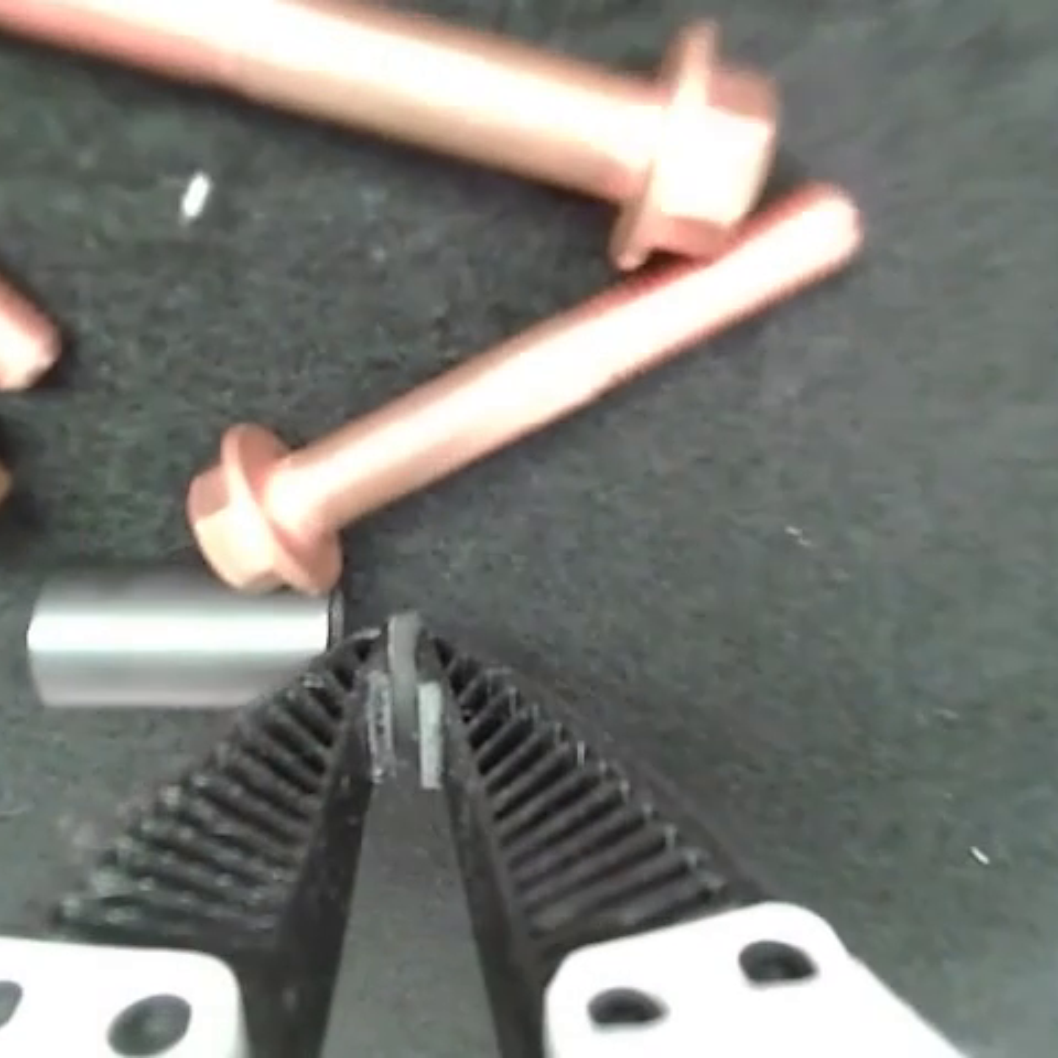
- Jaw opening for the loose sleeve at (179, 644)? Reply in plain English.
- To grasp the loose sleeve at (179, 644), the gripper must open about 1.8 cm.
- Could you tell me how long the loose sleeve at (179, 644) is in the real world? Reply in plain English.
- Lengthwise, the loose sleeve at (179, 644) comes in at around 3.6 cm.
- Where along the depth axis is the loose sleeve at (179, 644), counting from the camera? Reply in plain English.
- The camera is separated from the loose sleeve at (179, 644) by 12.1 cm.
